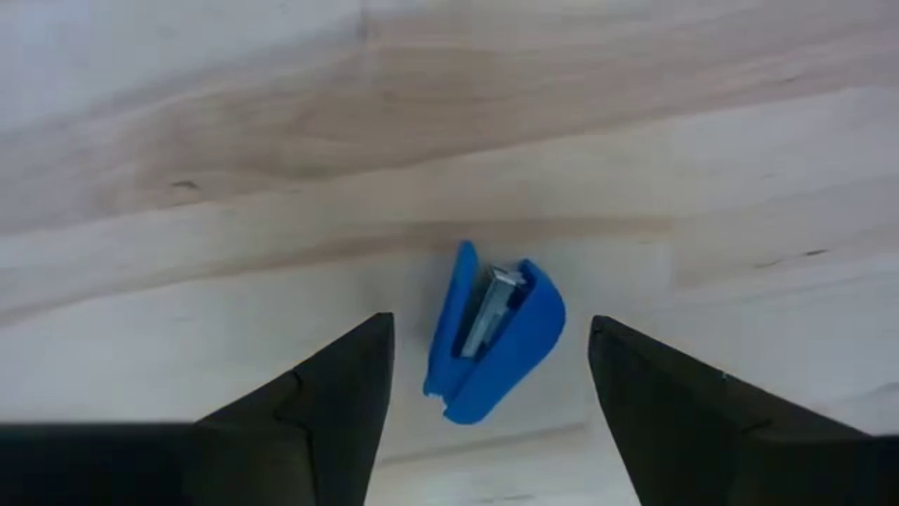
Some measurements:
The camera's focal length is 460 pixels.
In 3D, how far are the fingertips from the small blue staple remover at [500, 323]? Something like 0.5 centimeters.
